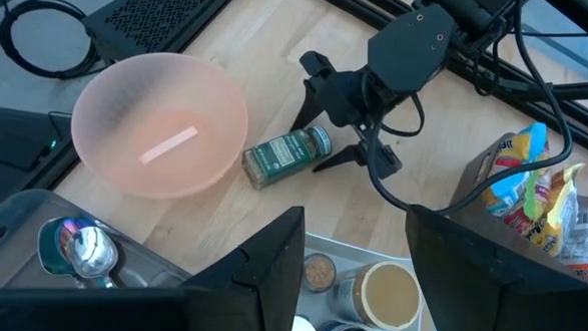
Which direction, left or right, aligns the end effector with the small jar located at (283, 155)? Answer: left
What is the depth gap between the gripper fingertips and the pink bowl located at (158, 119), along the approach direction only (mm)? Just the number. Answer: 298
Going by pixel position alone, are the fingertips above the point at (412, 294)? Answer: yes
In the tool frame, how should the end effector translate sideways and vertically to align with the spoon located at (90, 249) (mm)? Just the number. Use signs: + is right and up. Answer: -237, -134
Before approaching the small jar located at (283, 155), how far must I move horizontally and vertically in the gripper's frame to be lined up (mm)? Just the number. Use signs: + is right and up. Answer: -58, -73
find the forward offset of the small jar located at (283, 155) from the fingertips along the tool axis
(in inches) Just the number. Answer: 10.6
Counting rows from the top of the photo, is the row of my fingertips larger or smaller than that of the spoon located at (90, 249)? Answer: smaller
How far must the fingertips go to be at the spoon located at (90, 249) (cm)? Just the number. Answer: 31.9
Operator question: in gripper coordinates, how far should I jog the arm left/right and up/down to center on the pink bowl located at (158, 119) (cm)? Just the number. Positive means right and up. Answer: -21.7, -3.6
